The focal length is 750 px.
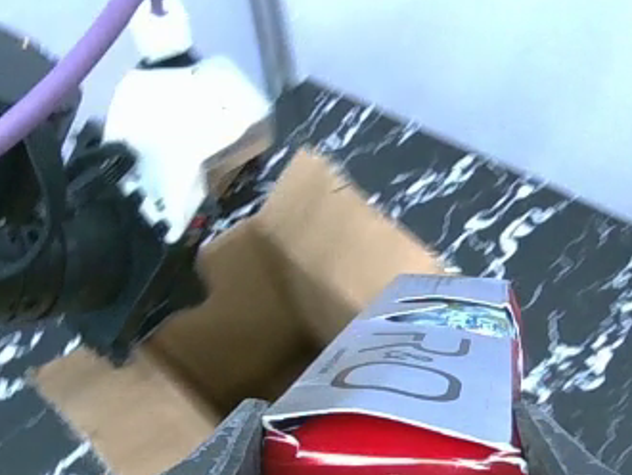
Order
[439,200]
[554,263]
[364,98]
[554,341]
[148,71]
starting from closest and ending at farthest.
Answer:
1. [148,71]
2. [554,341]
3. [554,263]
4. [439,200]
5. [364,98]

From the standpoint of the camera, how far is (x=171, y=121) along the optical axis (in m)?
0.325

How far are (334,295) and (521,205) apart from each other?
1.350ft

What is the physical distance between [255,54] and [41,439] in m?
0.547

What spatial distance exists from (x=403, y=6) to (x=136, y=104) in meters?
0.556

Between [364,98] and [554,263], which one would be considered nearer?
[554,263]

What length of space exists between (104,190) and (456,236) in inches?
19.13

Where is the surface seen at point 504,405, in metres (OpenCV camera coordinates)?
(0.035, 0.031, 0.134)

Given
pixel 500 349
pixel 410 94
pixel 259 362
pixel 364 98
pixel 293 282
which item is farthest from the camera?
pixel 364 98

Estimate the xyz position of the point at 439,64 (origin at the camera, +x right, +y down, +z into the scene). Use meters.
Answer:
(0.136, -0.188, 0.838)

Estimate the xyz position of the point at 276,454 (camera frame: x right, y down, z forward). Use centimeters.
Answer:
(-0.7, 3.6, 12.3)

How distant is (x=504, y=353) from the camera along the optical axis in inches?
6.67

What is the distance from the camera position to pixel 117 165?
35.6 centimetres

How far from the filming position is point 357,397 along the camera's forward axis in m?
0.136

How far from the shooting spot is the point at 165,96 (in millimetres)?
327

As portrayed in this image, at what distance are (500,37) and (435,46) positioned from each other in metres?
0.090

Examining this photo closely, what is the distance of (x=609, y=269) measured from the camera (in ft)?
2.373

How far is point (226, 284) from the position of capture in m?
0.499

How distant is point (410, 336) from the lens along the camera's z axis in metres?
0.182

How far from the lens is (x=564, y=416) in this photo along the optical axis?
0.611 metres

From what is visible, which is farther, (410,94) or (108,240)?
(410,94)

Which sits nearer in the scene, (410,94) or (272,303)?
(272,303)

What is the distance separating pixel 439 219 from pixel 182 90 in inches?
20.12
